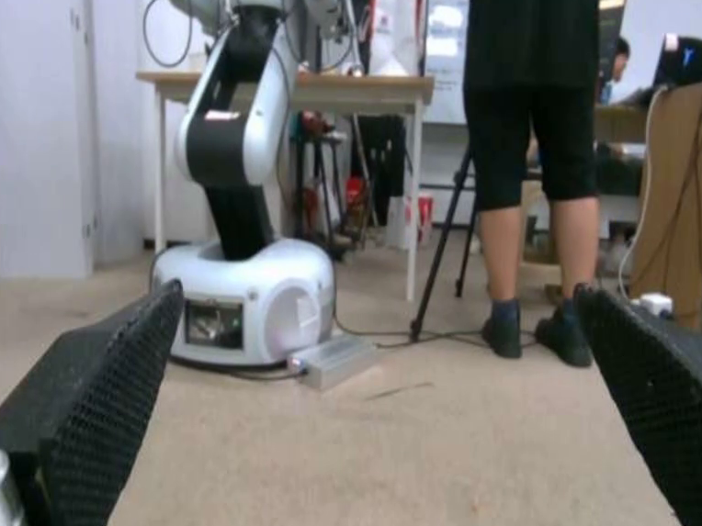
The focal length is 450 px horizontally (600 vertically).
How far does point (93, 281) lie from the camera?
200.8 centimetres

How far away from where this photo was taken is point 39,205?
199.2cm

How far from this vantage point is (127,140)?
7.922ft

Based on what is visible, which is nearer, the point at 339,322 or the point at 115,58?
the point at 339,322

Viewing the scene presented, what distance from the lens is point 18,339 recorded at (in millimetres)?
1380

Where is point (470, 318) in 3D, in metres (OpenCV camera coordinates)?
(0.488, 0.169, 1.837)

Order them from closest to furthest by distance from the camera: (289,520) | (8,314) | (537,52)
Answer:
(289,520) → (537,52) → (8,314)

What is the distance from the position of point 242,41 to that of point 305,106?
70.7 centimetres

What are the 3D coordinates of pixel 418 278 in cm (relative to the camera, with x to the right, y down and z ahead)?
(36.2, 6.4, 242.9)

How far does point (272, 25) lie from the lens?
1.445m

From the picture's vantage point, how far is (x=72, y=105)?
196.4 cm

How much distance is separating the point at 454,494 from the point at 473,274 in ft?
5.914

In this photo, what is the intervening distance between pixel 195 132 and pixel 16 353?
0.736 meters

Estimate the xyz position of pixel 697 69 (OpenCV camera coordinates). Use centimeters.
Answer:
(189.6, -79.5, 249.8)

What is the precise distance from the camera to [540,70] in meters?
1.337

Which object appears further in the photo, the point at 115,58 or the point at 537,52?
the point at 115,58

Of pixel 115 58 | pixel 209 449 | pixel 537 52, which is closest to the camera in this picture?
pixel 209 449

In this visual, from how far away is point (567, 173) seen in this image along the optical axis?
4.650 feet

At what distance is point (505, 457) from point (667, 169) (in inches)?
56.72

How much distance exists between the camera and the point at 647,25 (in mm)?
4074

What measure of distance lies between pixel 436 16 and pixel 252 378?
402.4cm

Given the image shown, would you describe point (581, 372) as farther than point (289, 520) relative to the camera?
Yes

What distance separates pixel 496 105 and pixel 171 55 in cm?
192.5
